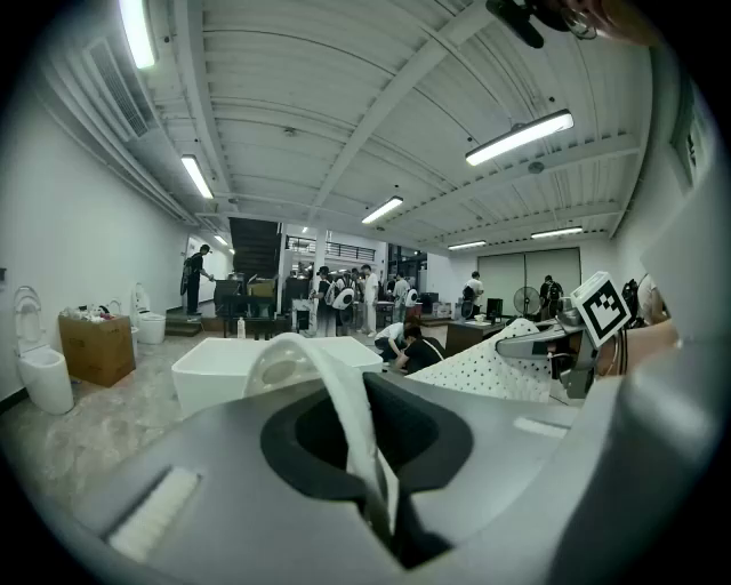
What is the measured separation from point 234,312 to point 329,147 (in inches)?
147.11

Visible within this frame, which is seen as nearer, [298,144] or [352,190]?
[298,144]

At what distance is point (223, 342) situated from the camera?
1316 mm

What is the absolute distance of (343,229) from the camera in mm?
4565

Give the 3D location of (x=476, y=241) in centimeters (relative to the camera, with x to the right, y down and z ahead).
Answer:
(336.6, -145.7, 449.9)

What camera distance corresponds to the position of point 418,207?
3444 mm

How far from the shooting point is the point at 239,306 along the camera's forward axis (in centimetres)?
342.5

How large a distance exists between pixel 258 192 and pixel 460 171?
368.3cm

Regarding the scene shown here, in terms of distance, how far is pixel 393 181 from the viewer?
8.550 ft

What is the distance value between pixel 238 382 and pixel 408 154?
2.959 meters

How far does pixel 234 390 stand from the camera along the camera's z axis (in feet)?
2.784

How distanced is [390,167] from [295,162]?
142.6 cm

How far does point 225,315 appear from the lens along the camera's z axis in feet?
10.644

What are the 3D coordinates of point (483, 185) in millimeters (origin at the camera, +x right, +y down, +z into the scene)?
(1907, -1668, 2167)

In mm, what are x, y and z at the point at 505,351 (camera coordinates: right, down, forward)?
(231, 99, 226)

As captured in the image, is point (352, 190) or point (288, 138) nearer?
point (288, 138)

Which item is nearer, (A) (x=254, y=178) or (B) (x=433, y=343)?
(B) (x=433, y=343)

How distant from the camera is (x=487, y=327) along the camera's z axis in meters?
1.779

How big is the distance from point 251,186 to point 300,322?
2.920m

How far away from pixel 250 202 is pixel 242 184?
78.2cm

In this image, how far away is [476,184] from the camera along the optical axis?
224.1 cm
